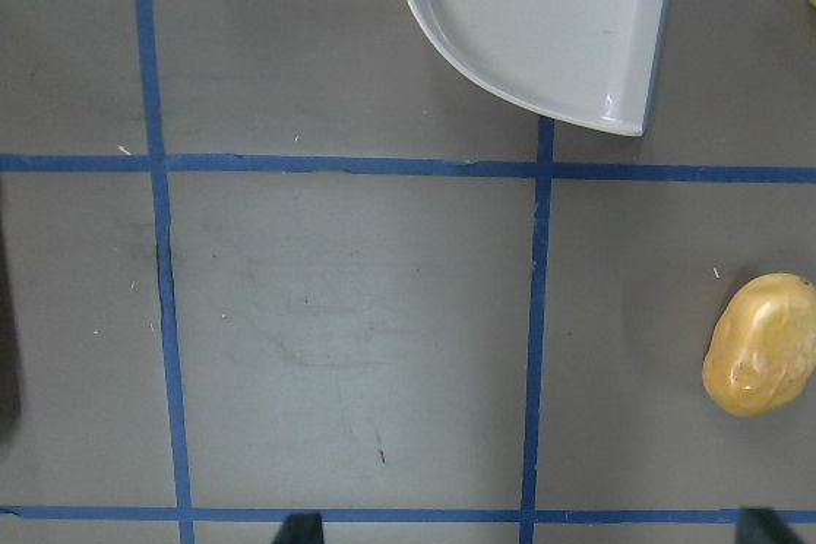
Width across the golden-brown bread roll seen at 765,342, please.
Probably around 6.3 centimetres.

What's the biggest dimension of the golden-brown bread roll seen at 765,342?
I'd put the golden-brown bread roll seen at 765,342 at 9.2 centimetres.

